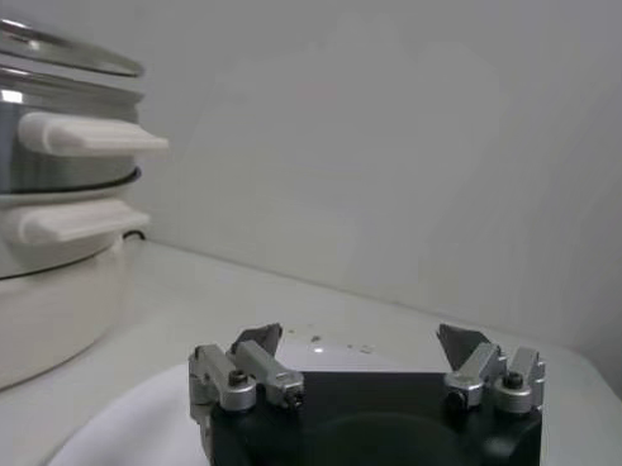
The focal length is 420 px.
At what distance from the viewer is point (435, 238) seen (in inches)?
21.61

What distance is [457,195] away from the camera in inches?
20.80

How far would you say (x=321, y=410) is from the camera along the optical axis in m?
0.142

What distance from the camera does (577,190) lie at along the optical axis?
1.597 ft

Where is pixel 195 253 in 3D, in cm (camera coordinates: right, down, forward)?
(-17.6, 3.2, 65.1)

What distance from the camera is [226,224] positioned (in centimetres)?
63.1

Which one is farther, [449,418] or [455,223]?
[455,223]

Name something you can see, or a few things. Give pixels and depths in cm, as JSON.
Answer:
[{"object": "bare white plate", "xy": [120, 424], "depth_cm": 27.0}]

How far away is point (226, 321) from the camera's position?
0.466 meters

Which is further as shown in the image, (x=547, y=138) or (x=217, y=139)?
(x=217, y=139)

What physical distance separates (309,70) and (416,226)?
0.823 feet

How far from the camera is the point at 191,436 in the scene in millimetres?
285

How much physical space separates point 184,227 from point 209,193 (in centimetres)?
7.1

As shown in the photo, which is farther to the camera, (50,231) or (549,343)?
(549,343)

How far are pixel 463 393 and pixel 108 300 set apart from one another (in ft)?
1.100

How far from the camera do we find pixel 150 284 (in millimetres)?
526

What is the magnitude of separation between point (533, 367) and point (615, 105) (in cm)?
44.9

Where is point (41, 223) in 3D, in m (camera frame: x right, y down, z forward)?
(-0.167, -0.006, 0.269)
